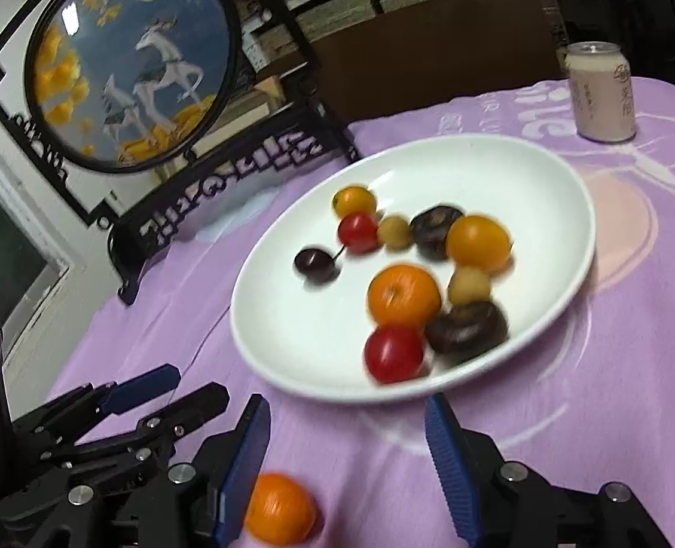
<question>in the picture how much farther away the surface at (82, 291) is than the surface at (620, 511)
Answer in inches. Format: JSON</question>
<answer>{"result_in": 42.4}</answer>
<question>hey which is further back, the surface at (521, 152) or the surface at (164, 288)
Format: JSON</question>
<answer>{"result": "surface at (164, 288)"}</answer>
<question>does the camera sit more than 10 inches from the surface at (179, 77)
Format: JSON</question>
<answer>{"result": true}</answer>
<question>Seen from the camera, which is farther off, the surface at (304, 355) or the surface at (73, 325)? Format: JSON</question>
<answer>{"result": "surface at (73, 325)"}</answer>
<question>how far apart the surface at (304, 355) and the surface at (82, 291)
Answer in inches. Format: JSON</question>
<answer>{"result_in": 50.8}</answer>
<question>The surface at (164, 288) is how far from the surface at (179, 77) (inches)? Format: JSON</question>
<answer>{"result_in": 10.5}</answer>
